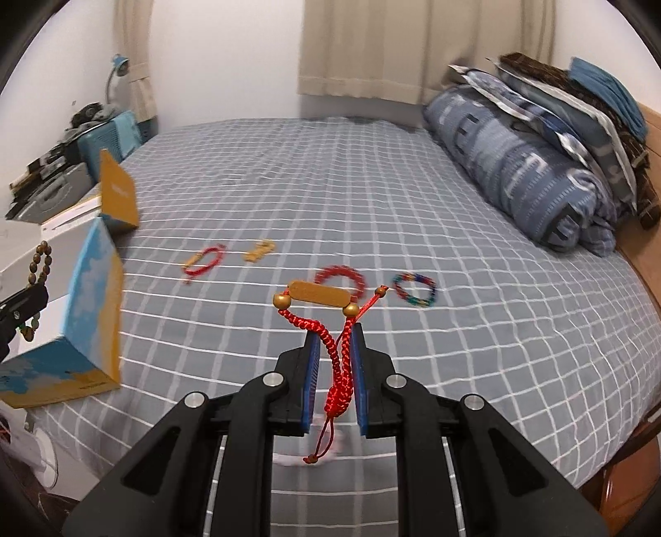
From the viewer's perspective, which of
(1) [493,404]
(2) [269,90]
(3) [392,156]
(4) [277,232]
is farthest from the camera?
(2) [269,90]

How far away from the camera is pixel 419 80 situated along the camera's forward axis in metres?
0.788

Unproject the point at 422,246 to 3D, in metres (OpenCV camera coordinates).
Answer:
(0.153, -0.039, 0.437)

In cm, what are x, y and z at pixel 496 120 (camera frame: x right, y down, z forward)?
(49.3, -46.0, 57.5)

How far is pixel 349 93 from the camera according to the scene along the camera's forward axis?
2.852 ft

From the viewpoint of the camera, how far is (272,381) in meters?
0.073

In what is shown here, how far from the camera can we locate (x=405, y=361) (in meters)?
0.271

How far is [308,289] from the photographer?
0.371 ft

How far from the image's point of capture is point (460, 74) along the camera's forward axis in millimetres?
684

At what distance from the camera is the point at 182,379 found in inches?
8.99

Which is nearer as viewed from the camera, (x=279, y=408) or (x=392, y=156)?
(x=279, y=408)

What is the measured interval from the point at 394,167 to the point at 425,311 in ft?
1.960

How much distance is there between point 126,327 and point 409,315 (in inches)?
15.78

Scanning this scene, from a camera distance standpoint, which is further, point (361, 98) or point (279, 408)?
point (361, 98)

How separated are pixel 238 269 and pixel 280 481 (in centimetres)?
29.5

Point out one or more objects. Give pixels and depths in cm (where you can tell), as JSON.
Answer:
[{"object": "multicoloured bead bracelet", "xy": [414, 288]}, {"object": "red cord bracelet", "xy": [318, 294]}, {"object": "rolled blue duvet", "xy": [521, 165], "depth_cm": 46.8}, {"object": "red bead bracelet", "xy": [340, 278]}]

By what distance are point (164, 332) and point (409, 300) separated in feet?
1.103

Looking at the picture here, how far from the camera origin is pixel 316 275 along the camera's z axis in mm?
367
